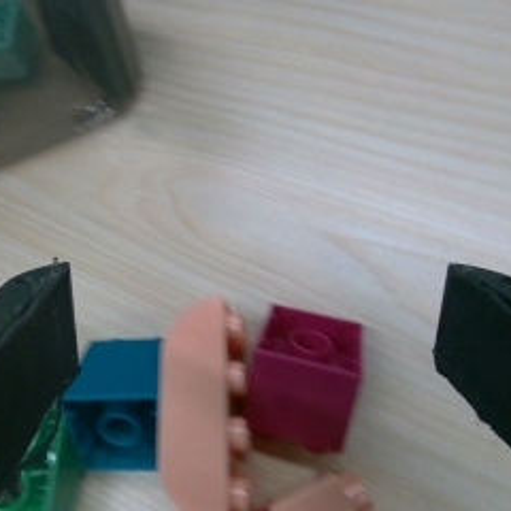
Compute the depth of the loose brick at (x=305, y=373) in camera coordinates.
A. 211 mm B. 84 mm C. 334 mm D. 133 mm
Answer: D
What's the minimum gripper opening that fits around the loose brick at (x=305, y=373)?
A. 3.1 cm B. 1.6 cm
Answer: A
